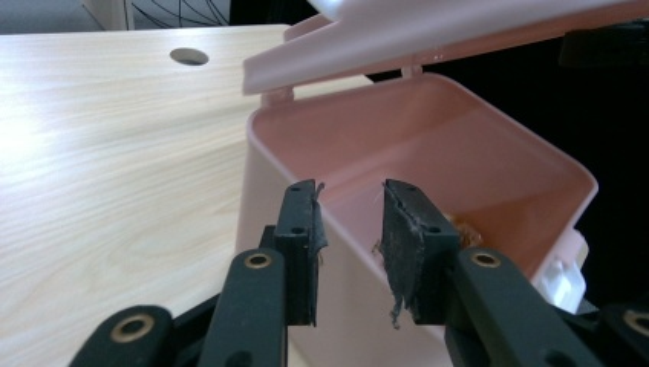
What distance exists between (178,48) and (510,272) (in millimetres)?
514

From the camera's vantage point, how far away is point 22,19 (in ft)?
4.736

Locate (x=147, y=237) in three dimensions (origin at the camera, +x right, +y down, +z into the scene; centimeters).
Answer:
(-13.5, 4.1, 25.2)

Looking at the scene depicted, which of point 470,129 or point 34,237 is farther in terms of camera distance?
point 470,129

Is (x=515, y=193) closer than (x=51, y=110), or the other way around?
(x=515, y=193)

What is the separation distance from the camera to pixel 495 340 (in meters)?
0.052

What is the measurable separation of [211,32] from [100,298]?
0.450 meters

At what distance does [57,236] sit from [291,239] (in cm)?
24.2

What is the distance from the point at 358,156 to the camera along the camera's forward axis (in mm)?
308

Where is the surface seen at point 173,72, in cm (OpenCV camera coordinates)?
(-19.2, -14.1, 42.0)

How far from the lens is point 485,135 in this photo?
29.2 cm

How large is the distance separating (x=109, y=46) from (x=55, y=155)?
0.211 metres

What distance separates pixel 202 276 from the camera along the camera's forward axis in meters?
0.243

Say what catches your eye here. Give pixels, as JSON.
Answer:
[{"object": "wall", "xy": [337, 245]}]

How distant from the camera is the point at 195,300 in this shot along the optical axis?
0.229 metres

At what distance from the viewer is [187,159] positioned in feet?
1.049

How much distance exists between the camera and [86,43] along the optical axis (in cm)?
40.9

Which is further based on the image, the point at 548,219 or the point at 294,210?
the point at 548,219
